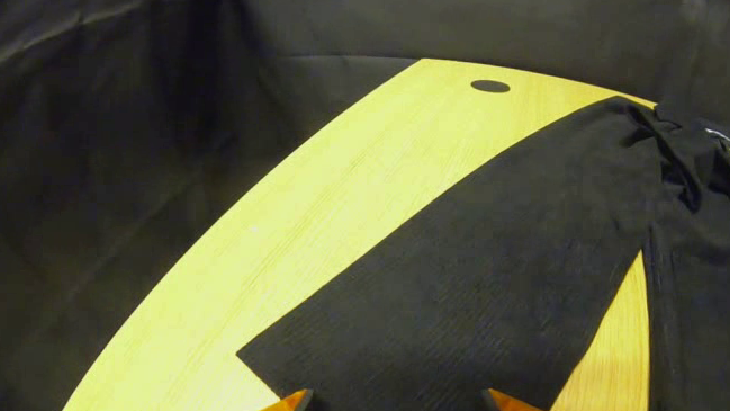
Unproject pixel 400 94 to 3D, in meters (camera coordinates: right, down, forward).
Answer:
(0.039, -0.149, 0.398)

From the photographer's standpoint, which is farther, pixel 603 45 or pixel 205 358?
pixel 603 45

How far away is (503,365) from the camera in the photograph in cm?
13.2

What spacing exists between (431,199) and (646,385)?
180 millimetres

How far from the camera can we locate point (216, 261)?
7.76 inches

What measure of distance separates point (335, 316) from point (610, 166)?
251mm

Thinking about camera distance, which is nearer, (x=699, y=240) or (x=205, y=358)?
(x=205, y=358)

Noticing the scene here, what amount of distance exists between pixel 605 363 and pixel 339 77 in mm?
712

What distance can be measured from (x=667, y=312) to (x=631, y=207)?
0.322ft

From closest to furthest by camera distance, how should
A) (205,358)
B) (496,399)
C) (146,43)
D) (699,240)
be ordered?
(496,399) → (205,358) → (699,240) → (146,43)

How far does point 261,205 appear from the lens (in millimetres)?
239

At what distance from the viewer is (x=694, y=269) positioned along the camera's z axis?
151mm

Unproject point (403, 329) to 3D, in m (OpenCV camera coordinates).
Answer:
(0.017, 0.064, 0.153)

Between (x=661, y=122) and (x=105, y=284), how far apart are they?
0.796 meters

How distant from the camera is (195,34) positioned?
0.536 m

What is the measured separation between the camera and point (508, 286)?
16.7 cm

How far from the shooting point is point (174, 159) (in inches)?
21.72

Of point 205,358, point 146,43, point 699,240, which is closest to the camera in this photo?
point 205,358

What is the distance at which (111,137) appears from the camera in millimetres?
426

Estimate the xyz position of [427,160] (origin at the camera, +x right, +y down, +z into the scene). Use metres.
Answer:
(0.048, -0.040, 0.271)

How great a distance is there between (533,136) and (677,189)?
138 millimetres

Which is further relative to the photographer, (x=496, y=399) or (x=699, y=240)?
(x=699, y=240)

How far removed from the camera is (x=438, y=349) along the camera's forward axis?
143 millimetres
